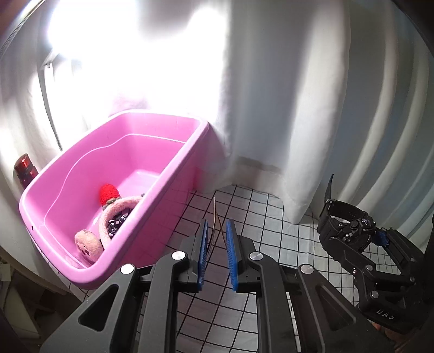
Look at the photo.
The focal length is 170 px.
distance from camera to the red knitted ball @ <109, 193> (centimeters) = 33
distance from camera to the surface at <351, 231> (centimeters) = 11
distance from camera to the surface at <137, 79> (centimeters) = 32
distance from camera to the surface at <122, 172> (centimeters) = 40
distance from camera to the surface at <237, 112> (centimeters) = 29
distance from camera to the surface at <127, 85> (centimeters) = 31
camera proximity the surface at <300, 215> vs the surface at <256, 281> = surface at <256, 281>
